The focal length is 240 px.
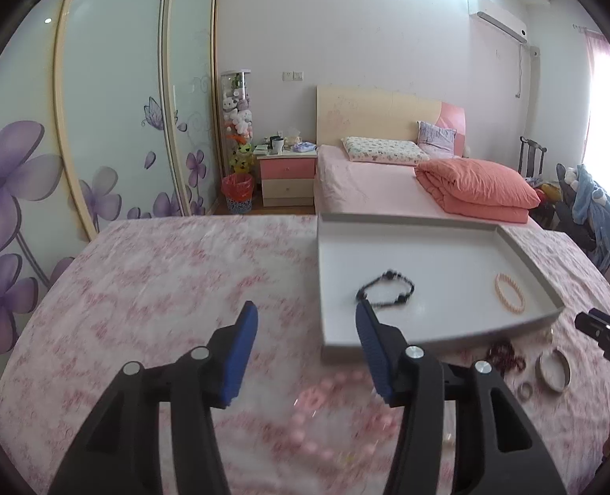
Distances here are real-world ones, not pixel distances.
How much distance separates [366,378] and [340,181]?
51.52 inches

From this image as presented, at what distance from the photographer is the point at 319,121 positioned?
1.890 meters

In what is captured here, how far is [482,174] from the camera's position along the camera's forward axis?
0.999 metres

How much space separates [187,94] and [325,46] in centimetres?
122.4

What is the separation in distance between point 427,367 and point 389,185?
140.9 cm

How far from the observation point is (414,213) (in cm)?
108.0

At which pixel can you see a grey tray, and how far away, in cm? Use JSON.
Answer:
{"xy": [387, 262], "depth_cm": 30.1}

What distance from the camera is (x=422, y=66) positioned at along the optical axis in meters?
1.599

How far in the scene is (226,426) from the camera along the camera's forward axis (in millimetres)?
141

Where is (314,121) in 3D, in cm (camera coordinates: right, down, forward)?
(7.9, -112.8, 196.9)

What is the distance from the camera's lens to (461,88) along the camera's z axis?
1.673 metres

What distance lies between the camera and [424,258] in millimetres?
306

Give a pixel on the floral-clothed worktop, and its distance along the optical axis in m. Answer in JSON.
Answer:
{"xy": [170, 274], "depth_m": 0.281}

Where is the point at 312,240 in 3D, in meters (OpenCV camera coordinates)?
(0.010, -0.010, 0.345)

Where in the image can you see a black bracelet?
(385, 292)

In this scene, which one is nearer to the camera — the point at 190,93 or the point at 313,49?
the point at 190,93

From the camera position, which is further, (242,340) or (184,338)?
(184,338)

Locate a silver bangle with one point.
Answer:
(554, 369)

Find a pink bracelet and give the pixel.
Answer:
(509,292)

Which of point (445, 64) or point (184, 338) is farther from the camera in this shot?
point (445, 64)

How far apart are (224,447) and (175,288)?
19.2cm

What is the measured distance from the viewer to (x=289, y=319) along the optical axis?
233 millimetres
